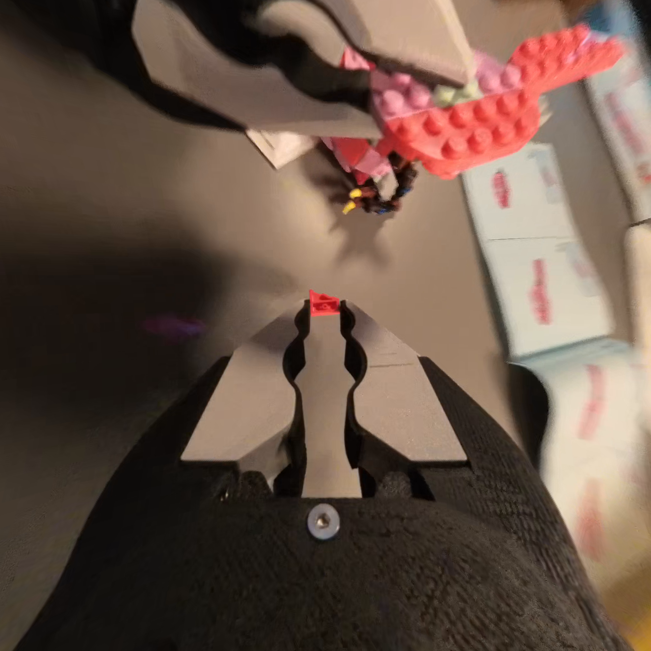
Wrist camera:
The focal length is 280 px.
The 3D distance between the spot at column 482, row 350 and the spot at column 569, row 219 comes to 0.181 m.
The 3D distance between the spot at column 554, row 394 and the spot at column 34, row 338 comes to 0.296 m.
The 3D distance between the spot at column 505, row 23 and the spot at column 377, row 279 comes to 0.338 m.
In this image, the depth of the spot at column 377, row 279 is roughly 0.189 m.
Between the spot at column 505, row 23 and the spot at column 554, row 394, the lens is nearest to the spot at column 554, row 394.
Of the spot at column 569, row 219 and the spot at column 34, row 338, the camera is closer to the spot at column 34, row 338.
